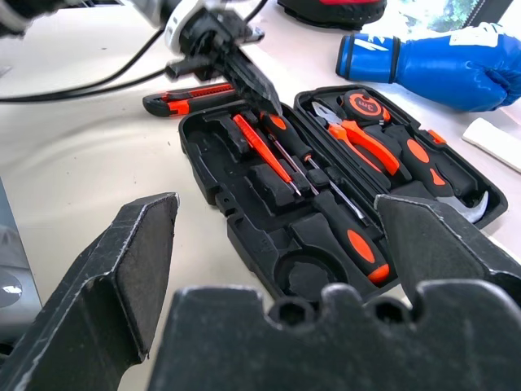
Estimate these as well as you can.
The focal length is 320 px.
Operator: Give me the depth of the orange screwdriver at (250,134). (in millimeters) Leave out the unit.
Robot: 321
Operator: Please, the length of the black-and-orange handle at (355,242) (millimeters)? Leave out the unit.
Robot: 87
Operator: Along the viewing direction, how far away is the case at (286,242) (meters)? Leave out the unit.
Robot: 0.255
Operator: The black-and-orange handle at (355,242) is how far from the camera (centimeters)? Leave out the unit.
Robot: 25.5
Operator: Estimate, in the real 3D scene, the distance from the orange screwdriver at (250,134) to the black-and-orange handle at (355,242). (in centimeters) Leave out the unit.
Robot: 14.6
